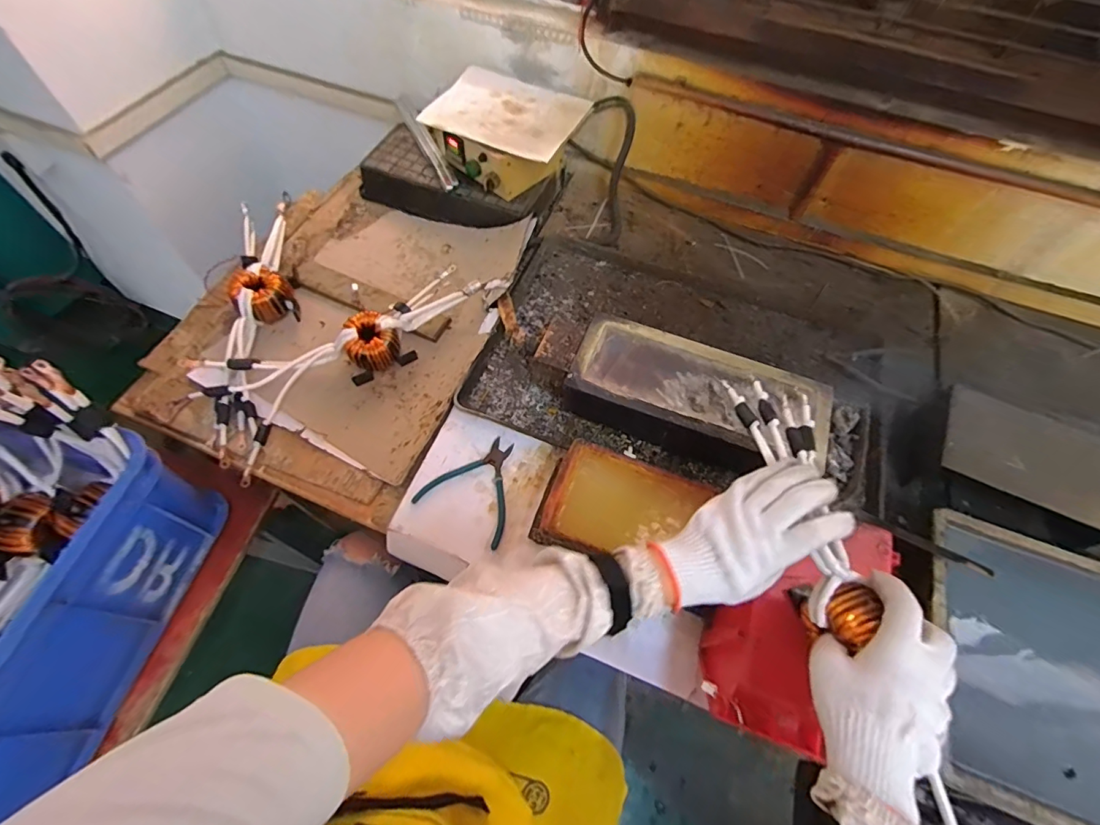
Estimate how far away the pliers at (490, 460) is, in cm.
63.5
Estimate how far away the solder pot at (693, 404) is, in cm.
66.6
